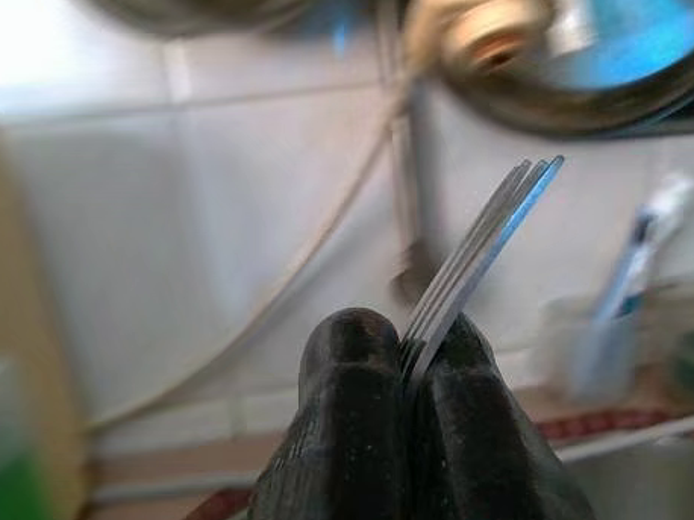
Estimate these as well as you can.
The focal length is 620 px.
Seen from the camera, the thin metal utensil located at (488, 240) lies at a depth of 86 mm.
Looking through the camera, point (199, 494) is about 441 mm away.
The front-to-back separation from point (618, 47) back to point (438, 246) is 87 mm.
